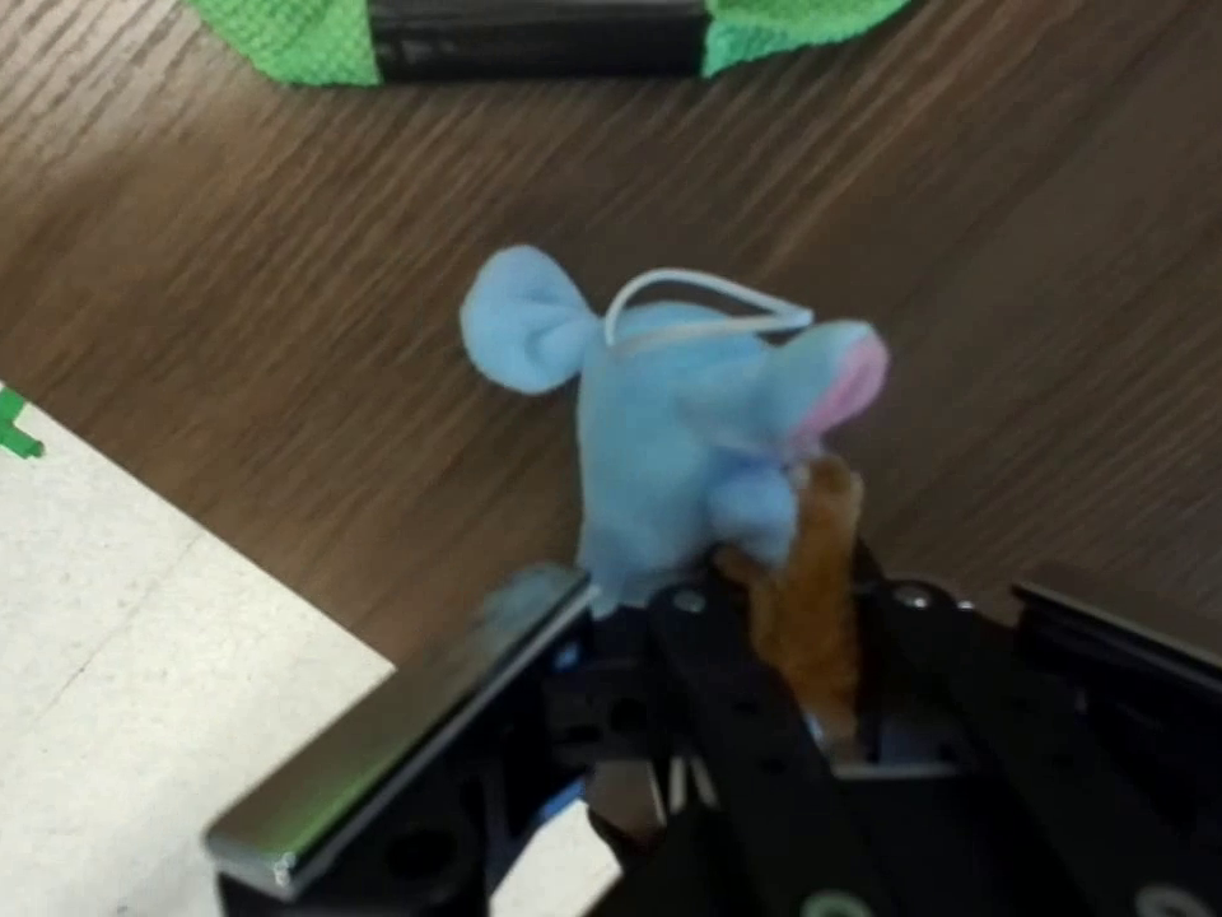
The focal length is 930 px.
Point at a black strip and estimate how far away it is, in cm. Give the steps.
Location: (442, 40)
Endpoints: (373, 41), (703, 41)
Apparent size = 703 - 373 = 330 px
True size ≈ 5.3 cm
Distance = focal length × true size / apparent size = 930 × 5.3 / 330 = 14.9 cm
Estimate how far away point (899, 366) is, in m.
0.18
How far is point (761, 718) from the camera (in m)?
0.10
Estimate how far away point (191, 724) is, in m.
1.00
